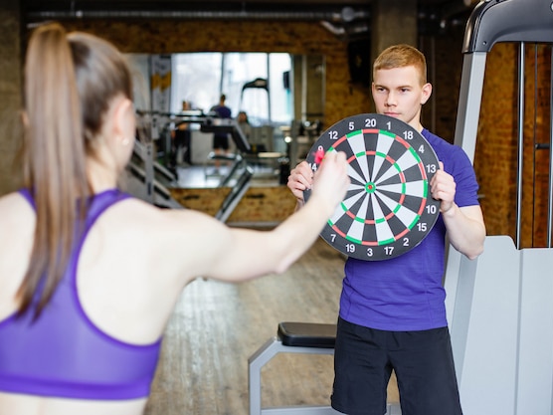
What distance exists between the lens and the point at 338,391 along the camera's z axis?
84.9 inches

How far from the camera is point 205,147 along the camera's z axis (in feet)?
31.5

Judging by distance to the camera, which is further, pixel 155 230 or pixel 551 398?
pixel 551 398

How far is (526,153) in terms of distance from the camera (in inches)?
280

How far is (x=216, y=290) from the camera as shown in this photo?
6.46 m

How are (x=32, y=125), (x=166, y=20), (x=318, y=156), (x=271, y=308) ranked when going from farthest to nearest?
(x=166, y=20), (x=271, y=308), (x=318, y=156), (x=32, y=125)

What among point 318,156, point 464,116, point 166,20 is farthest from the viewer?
point 166,20

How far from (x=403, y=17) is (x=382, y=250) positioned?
6162 mm

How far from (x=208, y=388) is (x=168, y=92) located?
19.6 feet

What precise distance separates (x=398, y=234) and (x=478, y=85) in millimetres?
810

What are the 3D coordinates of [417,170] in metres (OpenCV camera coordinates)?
(0.37, -0.10, 2.05)

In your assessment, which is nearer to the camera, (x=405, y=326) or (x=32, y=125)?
(x=32, y=125)

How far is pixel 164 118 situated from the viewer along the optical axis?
7.49m

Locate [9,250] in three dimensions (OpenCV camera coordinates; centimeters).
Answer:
(-37, 6, 109)

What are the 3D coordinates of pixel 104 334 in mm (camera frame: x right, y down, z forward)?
(-236, 175, 1061)

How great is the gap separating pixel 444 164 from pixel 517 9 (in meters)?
0.79

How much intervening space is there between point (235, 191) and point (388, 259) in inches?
233

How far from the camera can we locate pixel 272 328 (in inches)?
202

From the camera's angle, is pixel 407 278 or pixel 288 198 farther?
pixel 288 198

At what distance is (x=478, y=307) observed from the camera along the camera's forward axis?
2.62m

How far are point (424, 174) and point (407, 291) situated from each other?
0.31 metres

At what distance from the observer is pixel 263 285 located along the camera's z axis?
6.57 meters

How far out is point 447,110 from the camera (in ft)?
31.2
